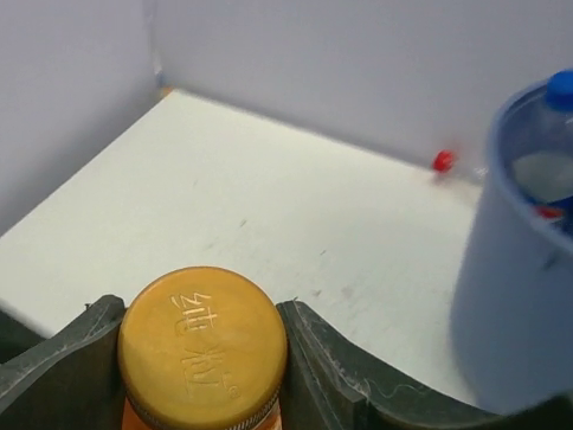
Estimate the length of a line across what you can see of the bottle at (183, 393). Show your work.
True size ~ 3.2 cm
Endpoints: (128, 393), (277, 393)
Apparent size = 277 - 128 = 149 px
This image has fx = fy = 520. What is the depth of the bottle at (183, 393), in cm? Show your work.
Depth = focal length * true size / apparent size = 520 * 3.2 / 149 = 11.2 cm
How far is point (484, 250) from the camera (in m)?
0.414
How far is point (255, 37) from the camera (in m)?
0.805
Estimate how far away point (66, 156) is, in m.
0.872
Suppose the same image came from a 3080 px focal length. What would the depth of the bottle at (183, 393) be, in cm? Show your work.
Depth = focal length * true size / apparent size = 3080 * 3.2 / 149 = 66.1 cm
